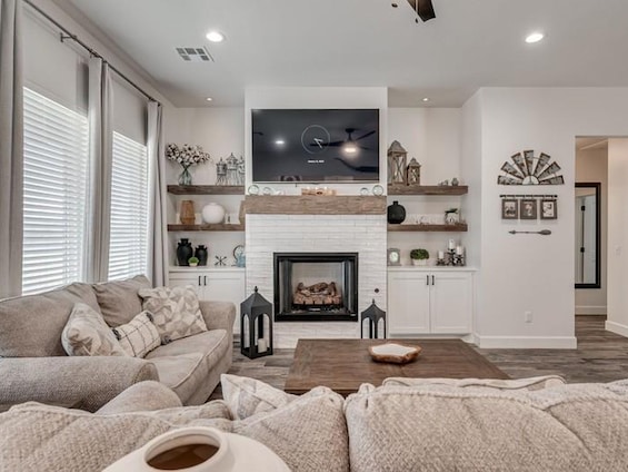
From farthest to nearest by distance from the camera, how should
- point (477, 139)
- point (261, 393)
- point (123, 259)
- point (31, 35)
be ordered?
point (477, 139)
point (123, 259)
point (31, 35)
point (261, 393)

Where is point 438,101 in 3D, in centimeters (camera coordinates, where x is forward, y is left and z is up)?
(484, -156, 169)

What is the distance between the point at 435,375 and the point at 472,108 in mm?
3613

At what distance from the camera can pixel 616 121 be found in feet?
14.5

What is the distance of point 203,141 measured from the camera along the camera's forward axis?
5.06 meters

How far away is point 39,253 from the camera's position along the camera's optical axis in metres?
2.63

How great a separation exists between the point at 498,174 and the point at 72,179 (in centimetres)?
428

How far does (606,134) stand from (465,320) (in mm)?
2645

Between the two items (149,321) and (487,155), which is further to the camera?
(487,155)

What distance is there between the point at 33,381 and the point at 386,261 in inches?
139

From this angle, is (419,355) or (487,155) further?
(487,155)

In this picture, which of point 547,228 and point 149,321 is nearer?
point 149,321

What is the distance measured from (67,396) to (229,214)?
3.57 meters

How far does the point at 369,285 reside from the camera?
4.44 m

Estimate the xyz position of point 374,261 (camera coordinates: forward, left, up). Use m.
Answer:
(4.45, -0.69, -0.29)

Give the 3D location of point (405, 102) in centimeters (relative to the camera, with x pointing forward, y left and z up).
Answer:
(489, -116, 170)

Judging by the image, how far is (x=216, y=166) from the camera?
16.5 ft

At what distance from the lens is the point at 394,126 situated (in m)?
5.07

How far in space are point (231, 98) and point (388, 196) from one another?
92.7 inches

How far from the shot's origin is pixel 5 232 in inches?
82.3

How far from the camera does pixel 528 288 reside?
173 inches

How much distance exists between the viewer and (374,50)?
3479mm

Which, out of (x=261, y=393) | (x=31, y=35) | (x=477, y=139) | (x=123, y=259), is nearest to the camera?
(x=261, y=393)
